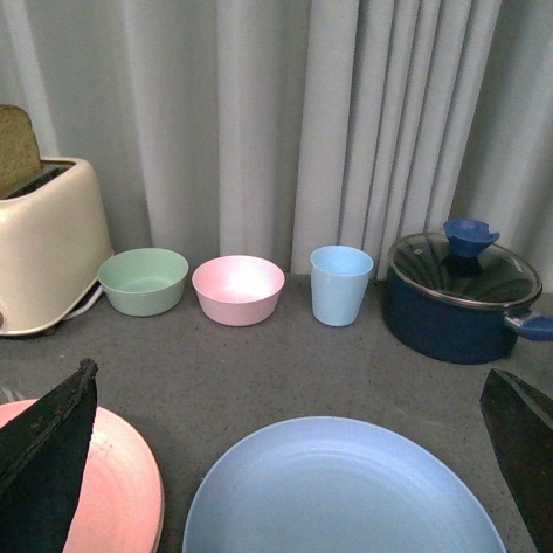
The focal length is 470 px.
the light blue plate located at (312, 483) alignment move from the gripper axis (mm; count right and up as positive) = [+46, -271]
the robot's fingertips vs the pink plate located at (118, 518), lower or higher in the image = higher
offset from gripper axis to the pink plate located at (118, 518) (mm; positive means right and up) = [-105, -262]
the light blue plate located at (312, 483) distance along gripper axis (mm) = 172
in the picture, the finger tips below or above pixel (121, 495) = above
